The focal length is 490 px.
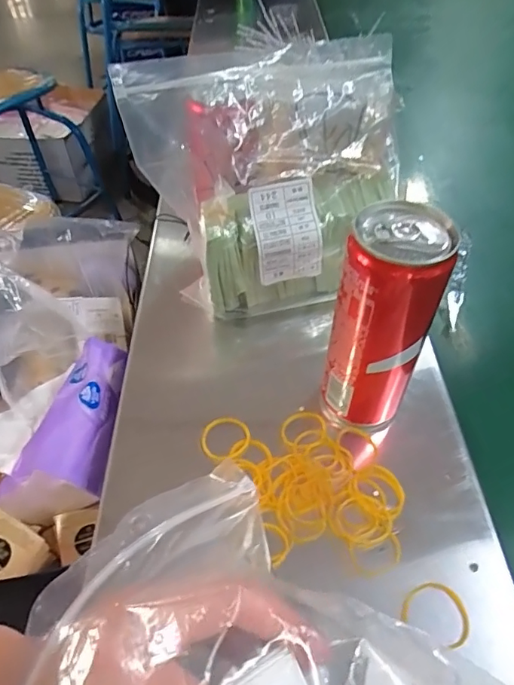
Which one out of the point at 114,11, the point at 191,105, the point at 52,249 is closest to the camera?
the point at 191,105

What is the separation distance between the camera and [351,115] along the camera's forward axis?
393 millimetres

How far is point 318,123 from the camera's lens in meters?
0.381

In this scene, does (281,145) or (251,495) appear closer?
(251,495)

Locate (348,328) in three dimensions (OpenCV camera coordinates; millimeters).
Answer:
(54, -8, 289)

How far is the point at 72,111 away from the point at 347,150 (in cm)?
163.6

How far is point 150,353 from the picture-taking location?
506 mm

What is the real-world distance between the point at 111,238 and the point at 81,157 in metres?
1.235

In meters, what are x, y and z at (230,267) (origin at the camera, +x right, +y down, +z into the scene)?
(-0.021, -0.059, 0.385)

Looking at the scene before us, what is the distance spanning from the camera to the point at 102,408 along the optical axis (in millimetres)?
390

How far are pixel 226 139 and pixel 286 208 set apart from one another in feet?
0.215

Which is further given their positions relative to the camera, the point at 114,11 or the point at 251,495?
the point at 114,11

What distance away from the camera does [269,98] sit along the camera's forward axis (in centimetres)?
35.8

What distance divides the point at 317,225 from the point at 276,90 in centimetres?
10.1

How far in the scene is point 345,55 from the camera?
1.252 feet

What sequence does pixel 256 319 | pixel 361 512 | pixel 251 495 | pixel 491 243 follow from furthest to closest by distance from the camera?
1. pixel 491 243
2. pixel 256 319
3. pixel 361 512
4. pixel 251 495

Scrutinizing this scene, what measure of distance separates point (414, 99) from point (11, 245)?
62.1 centimetres

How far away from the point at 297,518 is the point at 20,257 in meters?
0.424

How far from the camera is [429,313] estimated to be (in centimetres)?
27.3

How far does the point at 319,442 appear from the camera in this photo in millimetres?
332

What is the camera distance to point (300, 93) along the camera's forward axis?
1.206ft

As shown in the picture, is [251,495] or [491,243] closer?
[251,495]

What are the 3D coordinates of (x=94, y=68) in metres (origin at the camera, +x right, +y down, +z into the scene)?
(-0.739, -1.244, 2.237)
